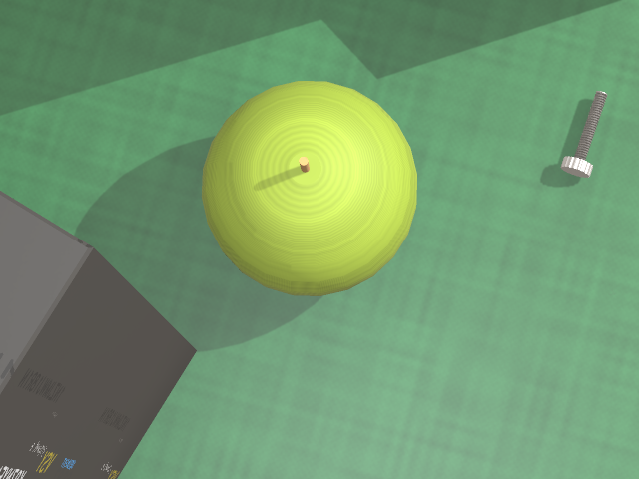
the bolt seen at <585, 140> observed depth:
22.9 in
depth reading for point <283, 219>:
20.8 in
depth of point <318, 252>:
21.0 in
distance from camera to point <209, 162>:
21.6 in
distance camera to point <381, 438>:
22.6 in
